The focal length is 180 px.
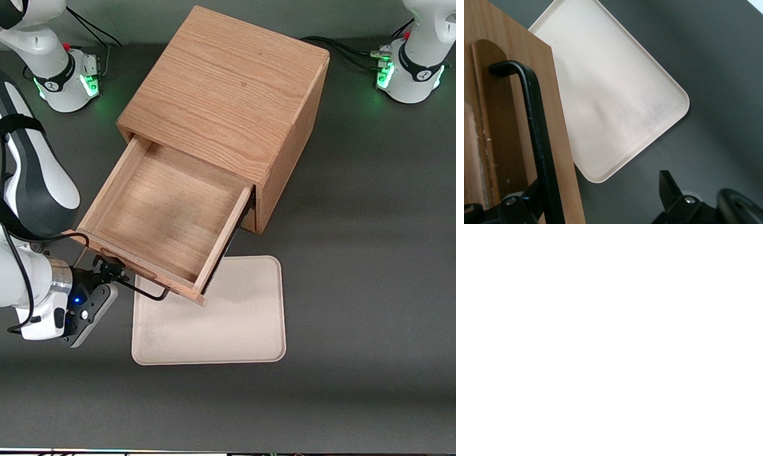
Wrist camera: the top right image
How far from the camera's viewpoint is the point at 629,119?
14.63 inches

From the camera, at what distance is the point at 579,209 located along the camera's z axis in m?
0.203

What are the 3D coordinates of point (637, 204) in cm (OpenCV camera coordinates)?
(4.4, 18.9, 36.6)

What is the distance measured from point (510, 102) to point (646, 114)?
260 mm

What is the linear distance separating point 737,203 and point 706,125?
272 millimetres

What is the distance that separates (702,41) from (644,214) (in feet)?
1.181

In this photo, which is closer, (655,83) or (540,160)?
(540,160)

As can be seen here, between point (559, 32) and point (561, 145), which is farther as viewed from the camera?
point (559, 32)

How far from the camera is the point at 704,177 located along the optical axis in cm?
33.7

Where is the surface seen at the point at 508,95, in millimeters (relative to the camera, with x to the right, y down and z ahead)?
(-92, -14, 153)

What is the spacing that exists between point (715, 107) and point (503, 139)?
33.8 centimetres

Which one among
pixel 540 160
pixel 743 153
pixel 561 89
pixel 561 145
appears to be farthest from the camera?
pixel 561 89

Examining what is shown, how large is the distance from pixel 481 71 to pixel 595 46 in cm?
28.8

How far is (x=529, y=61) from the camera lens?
0.636 feet

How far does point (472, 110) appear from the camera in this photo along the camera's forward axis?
4.78 inches

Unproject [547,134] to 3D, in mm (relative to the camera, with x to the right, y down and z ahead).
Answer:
(-49, 16, 129)

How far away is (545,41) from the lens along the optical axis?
1.382ft

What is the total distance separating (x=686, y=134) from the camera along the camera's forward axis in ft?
1.135

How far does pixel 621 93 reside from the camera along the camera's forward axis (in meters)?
0.377

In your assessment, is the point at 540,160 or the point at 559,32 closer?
the point at 540,160

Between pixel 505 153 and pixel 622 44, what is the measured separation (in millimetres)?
314

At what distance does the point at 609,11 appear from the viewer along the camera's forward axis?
38.6 cm

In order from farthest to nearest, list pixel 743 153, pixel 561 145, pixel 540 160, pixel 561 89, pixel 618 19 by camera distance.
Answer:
1. pixel 561 89
2. pixel 618 19
3. pixel 743 153
4. pixel 561 145
5. pixel 540 160
